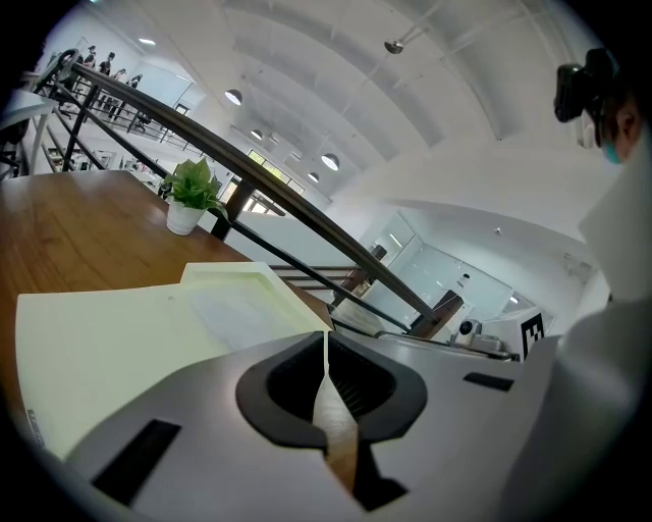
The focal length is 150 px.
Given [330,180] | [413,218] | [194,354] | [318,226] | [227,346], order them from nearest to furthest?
1. [194,354]
2. [227,346]
3. [318,226]
4. [413,218]
5. [330,180]

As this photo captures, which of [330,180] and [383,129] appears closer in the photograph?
[383,129]

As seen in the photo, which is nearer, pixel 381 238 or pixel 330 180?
pixel 381 238

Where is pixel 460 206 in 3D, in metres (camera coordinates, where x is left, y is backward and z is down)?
(-1.731, -1.535, -0.683)

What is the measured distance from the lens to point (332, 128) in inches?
134.00

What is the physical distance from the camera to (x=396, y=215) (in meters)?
3.454

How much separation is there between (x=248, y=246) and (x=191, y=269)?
1895 mm

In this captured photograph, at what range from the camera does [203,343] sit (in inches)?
7.78

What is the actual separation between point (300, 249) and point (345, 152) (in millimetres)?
3617

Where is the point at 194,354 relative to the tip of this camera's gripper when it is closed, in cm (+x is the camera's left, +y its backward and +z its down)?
(20.9, -6.2, 9.2)

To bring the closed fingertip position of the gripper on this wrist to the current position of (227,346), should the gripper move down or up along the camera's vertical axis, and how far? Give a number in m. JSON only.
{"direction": "down", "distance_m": 0.100}

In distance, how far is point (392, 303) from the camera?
3461 millimetres

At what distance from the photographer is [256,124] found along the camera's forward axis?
13.684ft

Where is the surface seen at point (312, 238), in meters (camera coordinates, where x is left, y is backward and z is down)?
(0.184, -2.190, -0.314)

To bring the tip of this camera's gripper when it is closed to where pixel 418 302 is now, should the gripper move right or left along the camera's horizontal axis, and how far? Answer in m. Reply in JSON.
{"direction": "right", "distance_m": 0.607}

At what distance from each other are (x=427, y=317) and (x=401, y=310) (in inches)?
99.76

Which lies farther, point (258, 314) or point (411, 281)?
point (411, 281)

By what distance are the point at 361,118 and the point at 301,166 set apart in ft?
10.369

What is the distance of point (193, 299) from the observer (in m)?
0.243

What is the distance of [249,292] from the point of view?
0.368 meters

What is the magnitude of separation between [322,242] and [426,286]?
9.535 ft

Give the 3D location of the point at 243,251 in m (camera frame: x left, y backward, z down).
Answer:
(1.097, -1.950, -0.117)

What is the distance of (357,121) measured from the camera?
2831mm

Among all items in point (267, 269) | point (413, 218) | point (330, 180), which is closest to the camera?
point (267, 269)

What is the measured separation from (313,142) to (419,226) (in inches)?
164.30

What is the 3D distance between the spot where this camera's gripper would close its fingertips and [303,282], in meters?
2.292

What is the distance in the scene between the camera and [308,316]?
37.6cm
